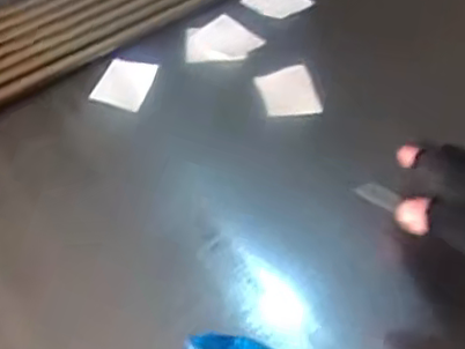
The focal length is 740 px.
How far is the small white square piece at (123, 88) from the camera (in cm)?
67.6
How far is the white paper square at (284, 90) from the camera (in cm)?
65.1
